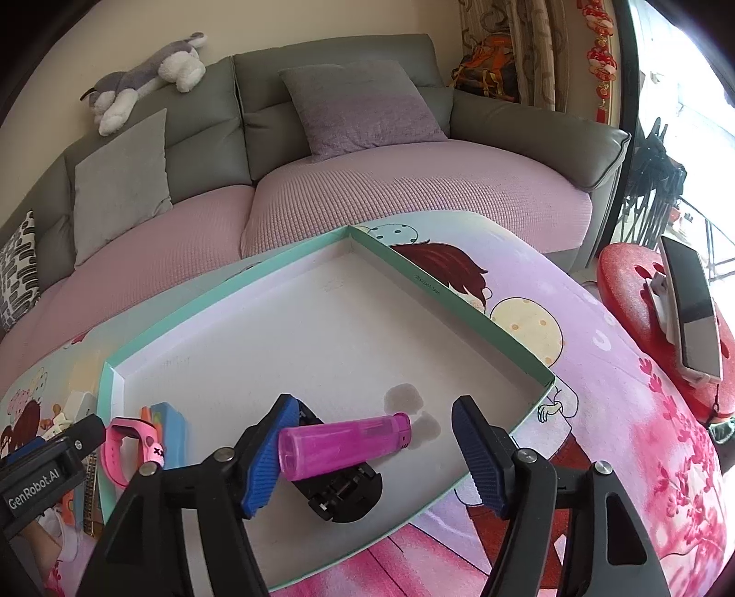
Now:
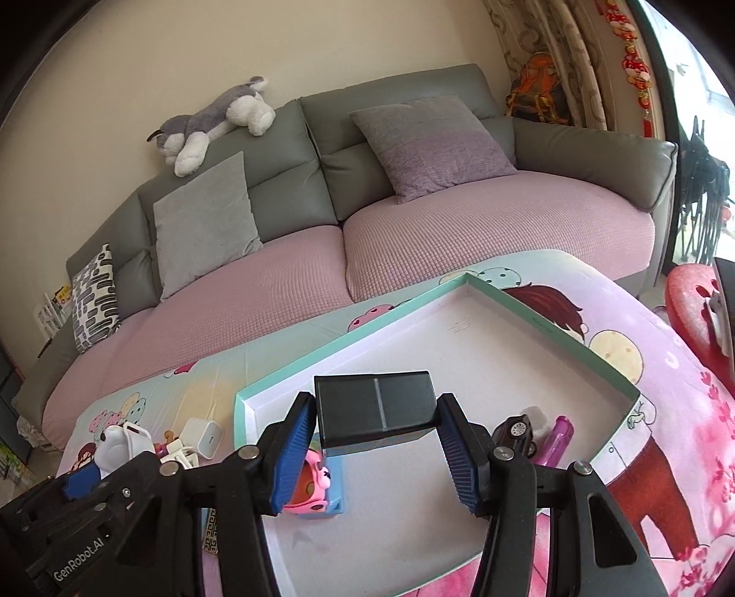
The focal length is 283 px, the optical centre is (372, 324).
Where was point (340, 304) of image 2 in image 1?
[225, 262]
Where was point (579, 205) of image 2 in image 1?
[506, 174]
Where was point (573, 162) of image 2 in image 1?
[509, 136]
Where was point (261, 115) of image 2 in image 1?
[190, 72]
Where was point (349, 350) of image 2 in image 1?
[211, 310]
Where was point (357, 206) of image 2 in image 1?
[273, 166]
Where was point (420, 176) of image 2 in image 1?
[338, 135]
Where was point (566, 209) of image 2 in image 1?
[491, 175]
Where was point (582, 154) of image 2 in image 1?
[521, 129]
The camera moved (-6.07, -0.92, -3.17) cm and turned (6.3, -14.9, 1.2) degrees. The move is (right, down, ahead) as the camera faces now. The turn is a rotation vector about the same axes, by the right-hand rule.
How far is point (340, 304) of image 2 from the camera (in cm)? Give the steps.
Match in image 1: (225, 262)
Lens distortion: too large to triangulate
Depth by eye ≈ 46.7 cm
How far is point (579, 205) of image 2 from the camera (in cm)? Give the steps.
Match in image 1: (506, 174)
Lens distortion: too large to triangulate
Depth by eye ≈ 45.8 cm
